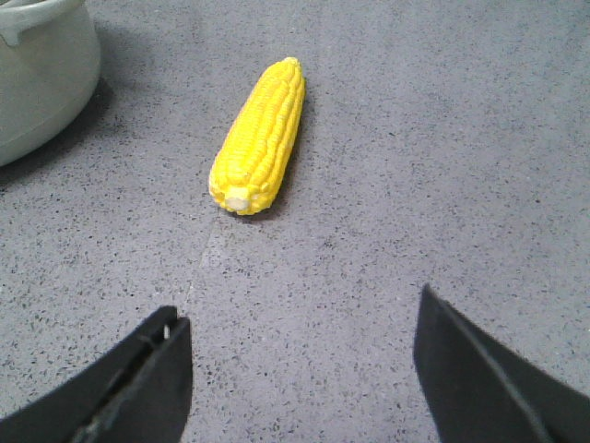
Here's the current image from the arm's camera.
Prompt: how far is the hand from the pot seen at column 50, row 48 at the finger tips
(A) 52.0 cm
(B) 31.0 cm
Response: (B) 31.0 cm

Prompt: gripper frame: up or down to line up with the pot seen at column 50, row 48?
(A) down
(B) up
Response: (B) up

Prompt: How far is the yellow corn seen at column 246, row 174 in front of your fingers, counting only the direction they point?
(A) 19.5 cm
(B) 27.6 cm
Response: (A) 19.5 cm

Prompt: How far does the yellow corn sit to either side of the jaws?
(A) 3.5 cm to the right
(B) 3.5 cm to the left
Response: (B) 3.5 cm to the left

